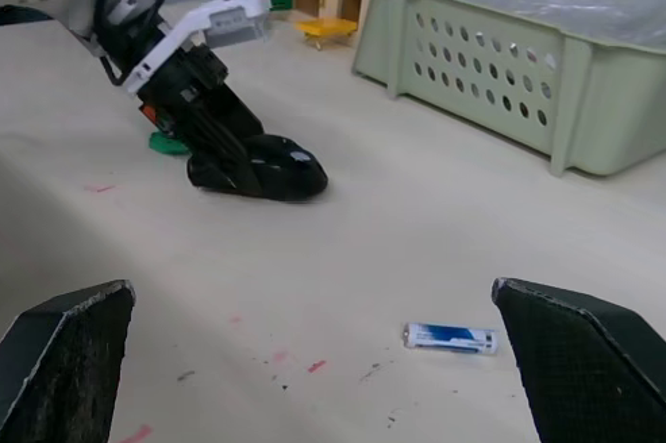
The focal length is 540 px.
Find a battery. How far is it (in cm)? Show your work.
Pixel: (420, 335)
Opposite edges: (402, 334), (497, 342)
Size in the image = √((497 - 402)² + (342 - 334)²) = 95 px
Physical size ≈ 5.0 cm
Depth = focal length · physical size / size in the image = 540 · 5.0 / 95 = 28.4 cm
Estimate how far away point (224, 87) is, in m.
0.395
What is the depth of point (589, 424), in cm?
7.4
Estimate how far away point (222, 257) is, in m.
0.337
